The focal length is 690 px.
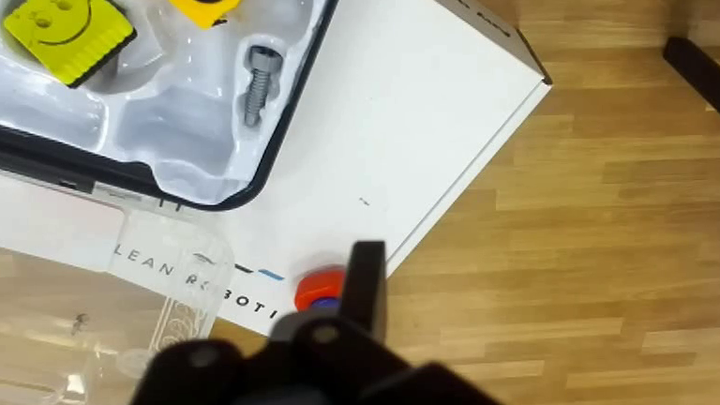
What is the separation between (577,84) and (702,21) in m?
0.126

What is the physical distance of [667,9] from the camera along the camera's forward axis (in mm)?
589

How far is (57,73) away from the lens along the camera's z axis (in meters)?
0.424

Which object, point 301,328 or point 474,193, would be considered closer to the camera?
point 301,328

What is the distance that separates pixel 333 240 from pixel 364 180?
0.067m

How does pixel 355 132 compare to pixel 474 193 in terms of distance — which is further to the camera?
pixel 474 193

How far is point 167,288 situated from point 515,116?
32.9 centimetres

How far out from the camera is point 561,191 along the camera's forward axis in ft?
2.303

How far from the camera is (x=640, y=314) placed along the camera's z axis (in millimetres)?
809

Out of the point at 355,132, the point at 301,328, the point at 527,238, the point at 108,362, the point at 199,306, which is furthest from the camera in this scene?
the point at 527,238

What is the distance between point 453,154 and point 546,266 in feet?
0.924

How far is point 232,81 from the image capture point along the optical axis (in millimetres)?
455

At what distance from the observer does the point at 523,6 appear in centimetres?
58.8

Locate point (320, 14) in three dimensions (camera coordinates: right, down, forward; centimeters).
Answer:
(-2.4, -11.5, 42.5)

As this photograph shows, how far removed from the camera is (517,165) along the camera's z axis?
68.3 centimetres

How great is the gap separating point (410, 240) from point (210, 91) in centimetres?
21.3

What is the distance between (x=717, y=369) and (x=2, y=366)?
2.693 feet

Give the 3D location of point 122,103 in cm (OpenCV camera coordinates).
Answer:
(-15.0, -6.4, 46.2)

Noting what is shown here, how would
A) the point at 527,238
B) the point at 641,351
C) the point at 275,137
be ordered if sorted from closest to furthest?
the point at 275,137
the point at 527,238
the point at 641,351

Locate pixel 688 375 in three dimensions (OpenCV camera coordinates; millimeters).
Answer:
(436, 231, 875)

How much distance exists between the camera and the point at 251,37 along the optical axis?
43.5 centimetres

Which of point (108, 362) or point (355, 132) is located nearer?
point (355, 132)

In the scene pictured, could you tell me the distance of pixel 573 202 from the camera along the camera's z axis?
710mm
